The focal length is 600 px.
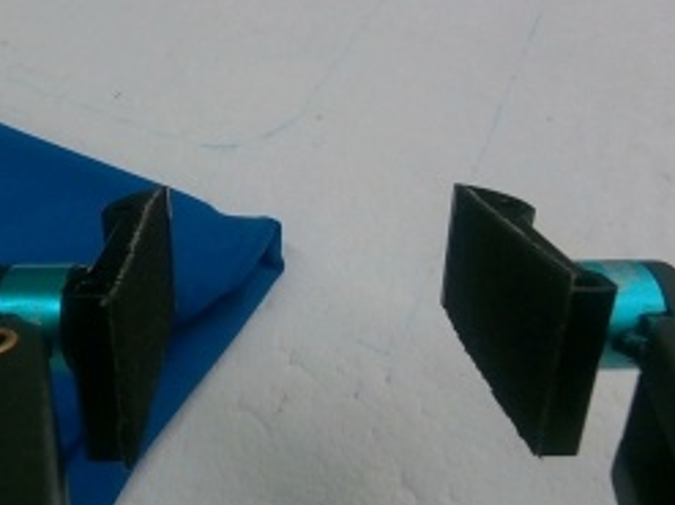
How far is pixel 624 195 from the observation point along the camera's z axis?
0.223m

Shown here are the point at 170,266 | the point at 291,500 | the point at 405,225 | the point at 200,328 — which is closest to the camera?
the point at 170,266

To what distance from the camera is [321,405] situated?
0.165m

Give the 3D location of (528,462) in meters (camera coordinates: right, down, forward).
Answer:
(0.048, 0.053, 0.160)

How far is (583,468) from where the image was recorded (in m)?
0.161

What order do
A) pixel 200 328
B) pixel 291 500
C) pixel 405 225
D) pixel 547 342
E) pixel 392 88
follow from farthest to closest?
pixel 392 88 > pixel 405 225 > pixel 200 328 > pixel 291 500 > pixel 547 342

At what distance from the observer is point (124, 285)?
0.077 metres

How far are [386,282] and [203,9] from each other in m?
0.182

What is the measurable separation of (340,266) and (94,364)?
0.125 meters

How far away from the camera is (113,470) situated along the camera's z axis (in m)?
0.147

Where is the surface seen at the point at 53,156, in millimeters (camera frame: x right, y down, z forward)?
(-107, -36, 211)

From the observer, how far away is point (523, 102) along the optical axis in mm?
253

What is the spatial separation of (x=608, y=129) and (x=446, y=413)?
14.1 centimetres

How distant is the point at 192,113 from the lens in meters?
0.237

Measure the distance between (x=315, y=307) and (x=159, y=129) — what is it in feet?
0.337

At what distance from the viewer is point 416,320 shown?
184mm

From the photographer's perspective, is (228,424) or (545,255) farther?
(228,424)

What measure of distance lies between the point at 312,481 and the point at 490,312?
7.7 centimetres

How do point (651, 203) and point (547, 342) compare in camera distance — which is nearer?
point (547, 342)

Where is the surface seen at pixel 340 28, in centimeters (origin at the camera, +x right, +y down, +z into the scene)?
(0.1, -10.6, 28.2)

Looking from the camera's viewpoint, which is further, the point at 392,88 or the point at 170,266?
the point at 392,88

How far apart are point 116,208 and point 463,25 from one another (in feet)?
0.769

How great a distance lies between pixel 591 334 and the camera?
3.23 inches
